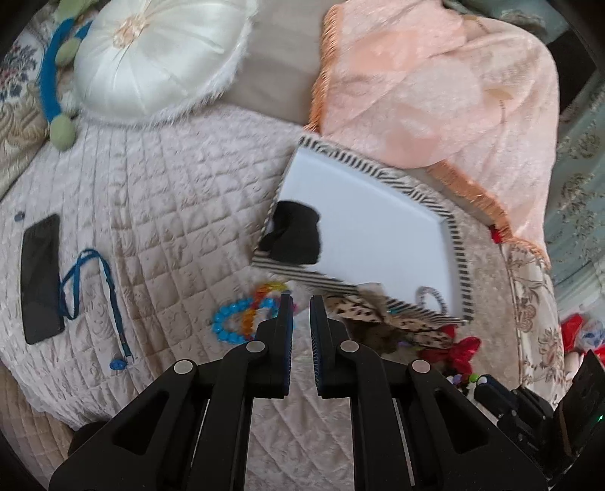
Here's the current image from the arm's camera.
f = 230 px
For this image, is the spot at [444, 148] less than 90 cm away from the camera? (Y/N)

Y.

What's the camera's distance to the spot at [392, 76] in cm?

Maybe 31.9 cm.

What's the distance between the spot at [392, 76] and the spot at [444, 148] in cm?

I get 17.9 cm.

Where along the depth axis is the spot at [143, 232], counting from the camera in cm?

The camera is 22.1 cm from the spot at [143, 232].

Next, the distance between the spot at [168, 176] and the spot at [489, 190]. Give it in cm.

It comes to 67.0 cm.

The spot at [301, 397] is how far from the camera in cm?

Depth: 18.9 cm.

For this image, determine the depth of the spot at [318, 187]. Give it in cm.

I'd say 33.9 cm.

